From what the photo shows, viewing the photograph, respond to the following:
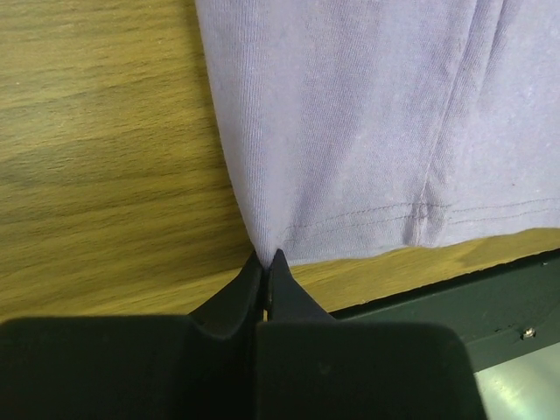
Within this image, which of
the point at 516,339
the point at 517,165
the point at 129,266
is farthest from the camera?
the point at 516,339

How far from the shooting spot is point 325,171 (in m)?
0.133

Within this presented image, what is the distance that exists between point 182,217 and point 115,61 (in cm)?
5.6

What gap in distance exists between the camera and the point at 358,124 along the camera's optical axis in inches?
4.96

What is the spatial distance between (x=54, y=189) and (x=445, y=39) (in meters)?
0.140

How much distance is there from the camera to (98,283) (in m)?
0.133

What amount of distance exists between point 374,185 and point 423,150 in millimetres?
24

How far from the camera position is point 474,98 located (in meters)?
0.133

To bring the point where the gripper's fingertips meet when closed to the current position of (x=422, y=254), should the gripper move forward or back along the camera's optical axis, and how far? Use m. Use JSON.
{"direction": "forward", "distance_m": 0.036}

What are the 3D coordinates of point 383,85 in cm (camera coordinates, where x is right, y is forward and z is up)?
(3.6, 12.1, 4.6)

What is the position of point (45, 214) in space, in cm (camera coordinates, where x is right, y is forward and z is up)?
(-7.8, 11.2, 0.0)

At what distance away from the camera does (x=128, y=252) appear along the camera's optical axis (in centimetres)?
12.9

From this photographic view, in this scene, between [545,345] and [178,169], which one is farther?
[545,345]

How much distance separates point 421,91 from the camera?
4.97 inches

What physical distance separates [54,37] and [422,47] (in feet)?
0.366

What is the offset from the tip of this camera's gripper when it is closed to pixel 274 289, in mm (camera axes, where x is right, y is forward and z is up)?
(4, -52, -2)

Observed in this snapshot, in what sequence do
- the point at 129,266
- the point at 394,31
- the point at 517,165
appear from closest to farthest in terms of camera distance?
the point at 394,31 → the point at 129,266 → the point at 517,165

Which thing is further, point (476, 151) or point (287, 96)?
point (476, 151)

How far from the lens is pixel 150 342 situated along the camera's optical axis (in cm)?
3.2

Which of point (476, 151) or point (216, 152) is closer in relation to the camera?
point (216, 152)

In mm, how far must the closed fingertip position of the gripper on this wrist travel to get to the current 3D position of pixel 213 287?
28

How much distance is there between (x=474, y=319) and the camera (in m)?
0.242

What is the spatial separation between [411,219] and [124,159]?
0.123m

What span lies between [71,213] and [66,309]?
4.6 centimetres

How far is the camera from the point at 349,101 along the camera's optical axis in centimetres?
12.0

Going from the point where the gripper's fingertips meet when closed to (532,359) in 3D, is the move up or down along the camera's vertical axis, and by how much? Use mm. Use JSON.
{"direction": "down", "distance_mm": 120}

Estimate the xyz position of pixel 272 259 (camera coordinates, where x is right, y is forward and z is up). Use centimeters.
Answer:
(-0.4, 12.9, -1.7)
